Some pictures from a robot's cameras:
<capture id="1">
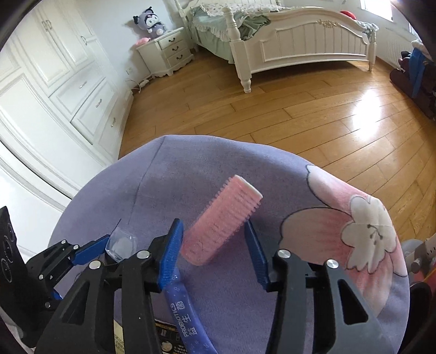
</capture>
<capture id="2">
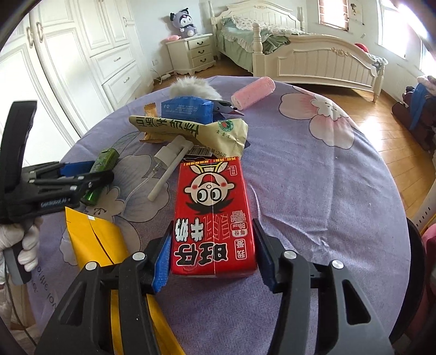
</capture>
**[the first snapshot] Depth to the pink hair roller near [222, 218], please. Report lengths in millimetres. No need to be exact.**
113 millimetres.

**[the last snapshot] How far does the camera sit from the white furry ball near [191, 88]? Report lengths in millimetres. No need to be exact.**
182 millimetres.

